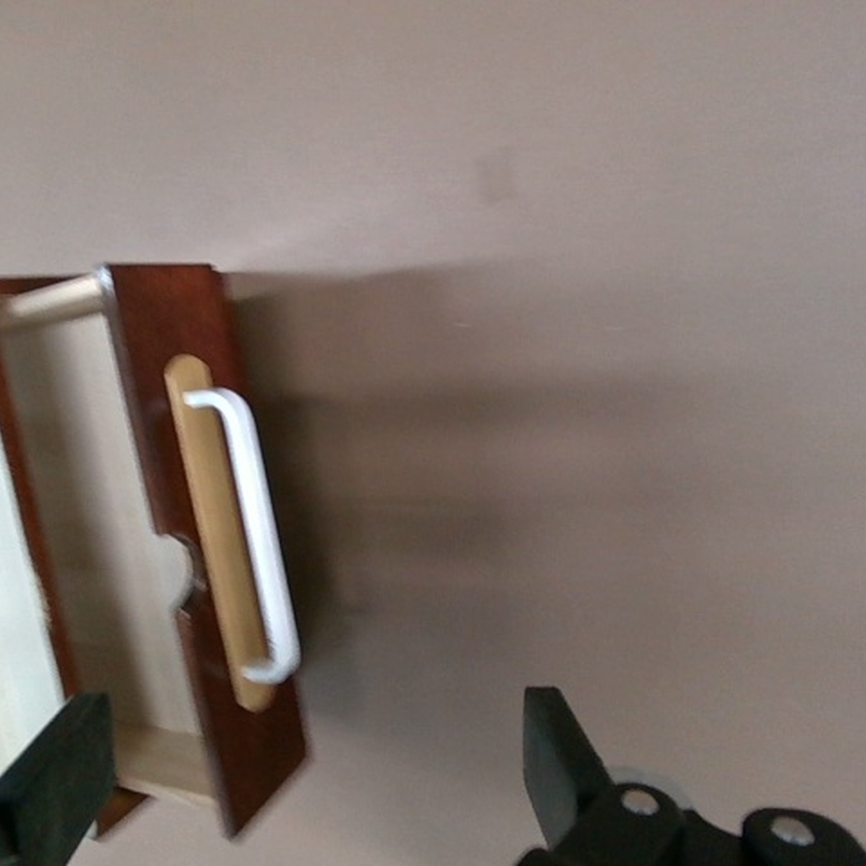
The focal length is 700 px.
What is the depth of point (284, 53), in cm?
46.7
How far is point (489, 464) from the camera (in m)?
0.462
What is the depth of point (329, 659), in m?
0.579
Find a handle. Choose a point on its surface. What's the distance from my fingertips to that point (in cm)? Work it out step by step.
Where the fingertips would meet: at (312, 667), depth ≈ 16.3 cm
Handle: at (237, 415), depth ≈ 37.5 cm
Ahead = object depth − fingertip depth = 37.5 − 16.3 = 21.2 cm
Right of the fingertips ≈ -5.6 cm
Down from the fingertips ≈ -6.7 cm
Straight-line distance = √(ahead² + right² + down²) = √(21.2² + (-5.6)² + (-6.7)²) = 22.9 cm
